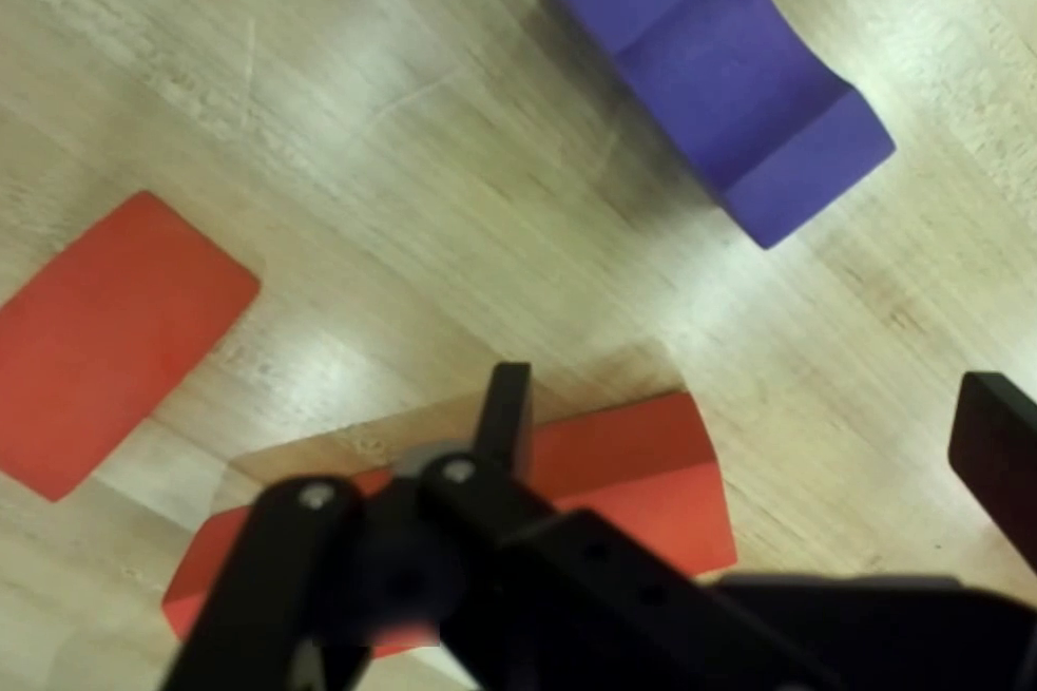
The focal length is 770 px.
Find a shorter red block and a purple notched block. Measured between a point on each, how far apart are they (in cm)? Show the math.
Shorter red block: pixel (92, 353), depth ≈ 17.3 cm
Purple notched block: pixel (730, 80), depth ≈ 17.8 cm
Difference across the image ≈ 15.6 cm
Depth difference = 17.8 − 17.3 = 0.5 cm
Straight-line distance = √(difference across the image² + depth difference²) = √(15.6² + 0.5²) = 15.6 cm
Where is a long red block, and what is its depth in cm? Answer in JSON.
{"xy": [657, 502], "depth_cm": 19.8}
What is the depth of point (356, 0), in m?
0.18
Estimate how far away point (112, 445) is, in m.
0.18
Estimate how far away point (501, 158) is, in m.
0.20
